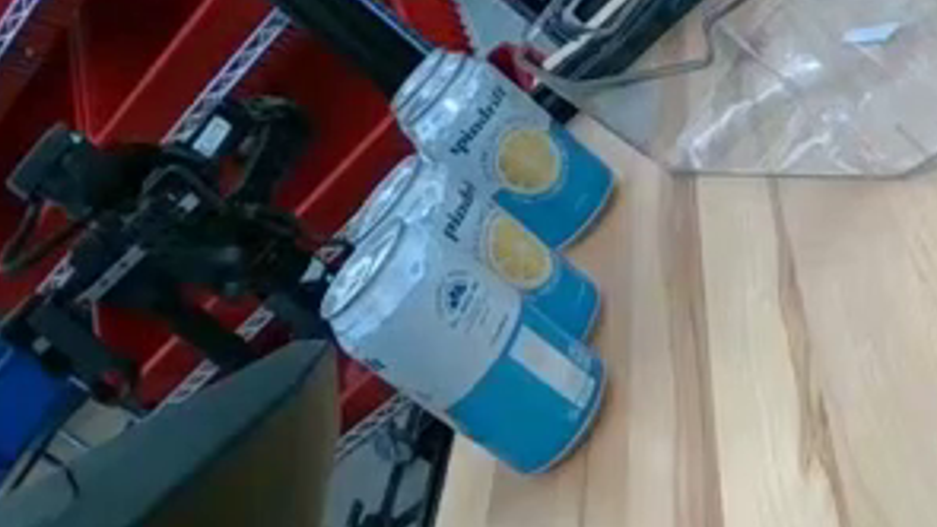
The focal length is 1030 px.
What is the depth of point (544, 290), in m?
0.502
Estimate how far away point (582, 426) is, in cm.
45.3
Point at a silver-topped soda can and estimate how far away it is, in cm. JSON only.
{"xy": [439, 325], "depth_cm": 42.8}
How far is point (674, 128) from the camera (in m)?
0.603
